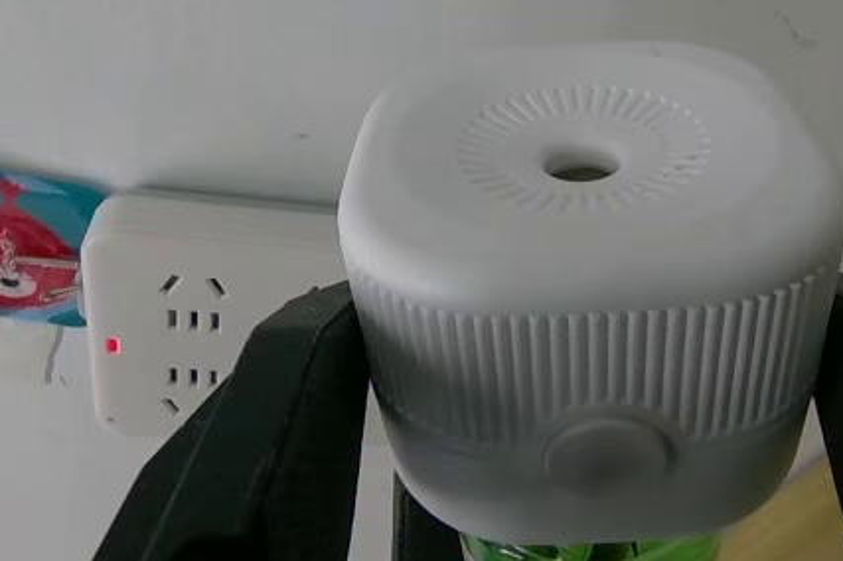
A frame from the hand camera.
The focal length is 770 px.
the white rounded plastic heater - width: 50 mm
